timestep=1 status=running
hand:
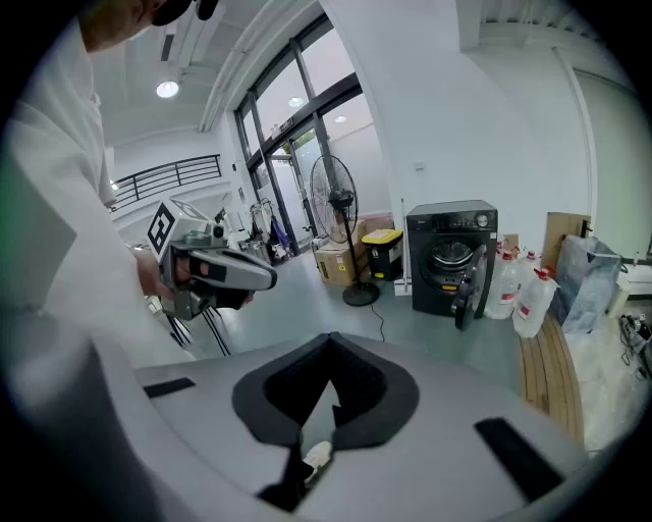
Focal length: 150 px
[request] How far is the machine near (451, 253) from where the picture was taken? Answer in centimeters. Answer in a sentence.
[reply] I'd estimate 115 cm.
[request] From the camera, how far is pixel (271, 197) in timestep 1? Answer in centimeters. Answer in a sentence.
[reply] Its depth is about 336 cm.
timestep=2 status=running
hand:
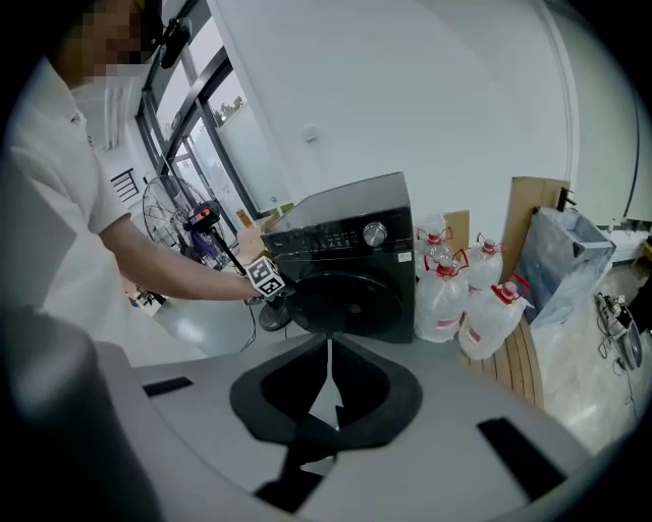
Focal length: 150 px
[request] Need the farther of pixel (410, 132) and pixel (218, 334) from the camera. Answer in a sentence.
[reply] That's pixel (218, 334).
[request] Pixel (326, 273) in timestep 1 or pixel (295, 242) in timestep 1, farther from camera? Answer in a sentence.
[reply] Pixel (295, 242) in timestep 1 is further away.
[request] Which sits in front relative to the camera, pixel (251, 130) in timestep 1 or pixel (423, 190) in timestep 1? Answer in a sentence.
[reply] Pixel (423, 190) in timestep 1 is nearer the lens.
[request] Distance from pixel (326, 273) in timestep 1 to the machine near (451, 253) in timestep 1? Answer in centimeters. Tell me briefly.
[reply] Approximately 144 cm.
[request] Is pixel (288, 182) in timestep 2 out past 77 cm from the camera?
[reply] Yes
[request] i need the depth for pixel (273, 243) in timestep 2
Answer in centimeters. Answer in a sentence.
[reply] The camera is 62 cm from pixel (273, 243) in timestep 2.
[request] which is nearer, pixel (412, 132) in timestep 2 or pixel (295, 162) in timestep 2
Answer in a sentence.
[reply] Pixel (412, 132) in timestep 2 is the nearer one.
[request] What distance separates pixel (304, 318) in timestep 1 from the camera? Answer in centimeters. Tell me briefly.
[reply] 158 cm, roughly.
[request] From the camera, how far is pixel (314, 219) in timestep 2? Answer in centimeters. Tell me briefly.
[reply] 51 cm, roughly.
